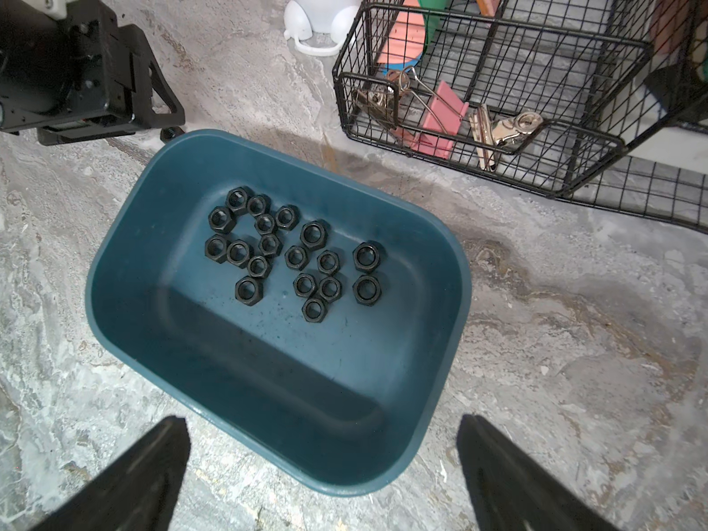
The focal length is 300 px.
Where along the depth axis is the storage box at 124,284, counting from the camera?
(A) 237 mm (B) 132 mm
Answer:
(A) 237 mm
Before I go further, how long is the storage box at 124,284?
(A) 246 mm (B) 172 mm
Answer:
(A) 246 mm
